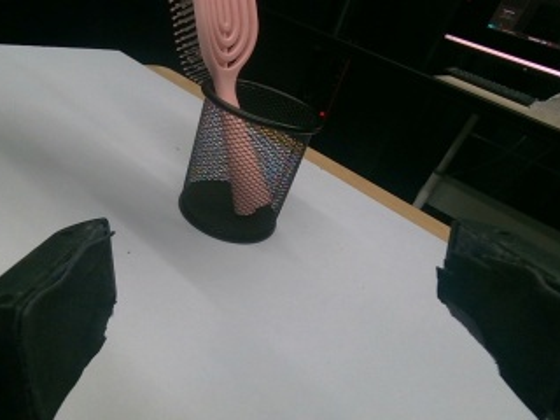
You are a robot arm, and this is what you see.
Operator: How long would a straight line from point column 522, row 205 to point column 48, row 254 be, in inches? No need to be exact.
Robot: It's about 74 inches.
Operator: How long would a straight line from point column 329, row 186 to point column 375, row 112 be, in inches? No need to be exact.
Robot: It's about 58 inches.
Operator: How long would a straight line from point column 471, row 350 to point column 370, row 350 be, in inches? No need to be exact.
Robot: It's about 3 inches.
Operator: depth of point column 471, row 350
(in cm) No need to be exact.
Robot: Maybe 28 centimetres.
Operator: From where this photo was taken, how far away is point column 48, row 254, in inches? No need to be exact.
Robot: Point column 48, row 254 sits about 3 inches away.
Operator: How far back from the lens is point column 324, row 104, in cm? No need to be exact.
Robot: Around 200 centimetres.
